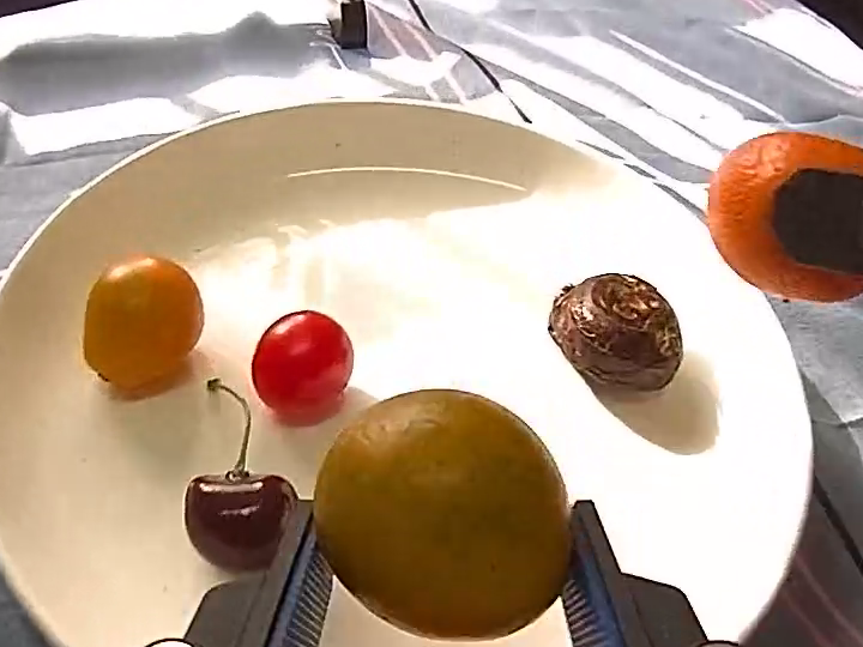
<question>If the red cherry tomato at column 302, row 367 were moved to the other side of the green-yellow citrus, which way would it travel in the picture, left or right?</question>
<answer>right</answer>
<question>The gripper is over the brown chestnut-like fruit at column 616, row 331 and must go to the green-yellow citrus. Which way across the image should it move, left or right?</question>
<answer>left</answer>
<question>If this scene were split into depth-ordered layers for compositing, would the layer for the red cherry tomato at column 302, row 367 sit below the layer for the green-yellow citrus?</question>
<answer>yes</answer>
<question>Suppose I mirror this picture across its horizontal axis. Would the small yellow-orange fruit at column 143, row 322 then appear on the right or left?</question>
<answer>left</answer>
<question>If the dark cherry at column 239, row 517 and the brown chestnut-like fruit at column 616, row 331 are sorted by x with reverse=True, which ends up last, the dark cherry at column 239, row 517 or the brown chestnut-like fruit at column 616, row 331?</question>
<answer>the dark cherry</answer>
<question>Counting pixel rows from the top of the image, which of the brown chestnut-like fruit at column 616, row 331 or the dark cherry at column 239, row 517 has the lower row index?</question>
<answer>the brown chestnut-like fruit</answer>
